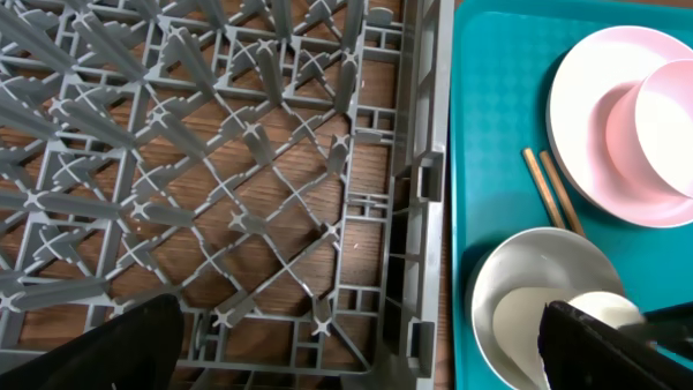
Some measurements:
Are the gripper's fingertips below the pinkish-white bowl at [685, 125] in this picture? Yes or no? Yes.
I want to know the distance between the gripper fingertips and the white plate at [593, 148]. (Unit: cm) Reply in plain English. 32.3 centimeters in a straight line.
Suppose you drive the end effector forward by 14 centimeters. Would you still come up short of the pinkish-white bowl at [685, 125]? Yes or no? Yes
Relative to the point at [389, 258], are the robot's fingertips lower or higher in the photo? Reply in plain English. The robot's fingertips are lower in the photo.
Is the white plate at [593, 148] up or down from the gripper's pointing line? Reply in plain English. In gripper coordinates, pointing straight at the white plate at [593, 148] requires the gripper to move down.
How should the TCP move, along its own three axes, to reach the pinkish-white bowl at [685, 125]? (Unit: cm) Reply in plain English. Shift 30.6 centimeters to the right, 3.3 centimeters down and 27.0 centimeters forward.
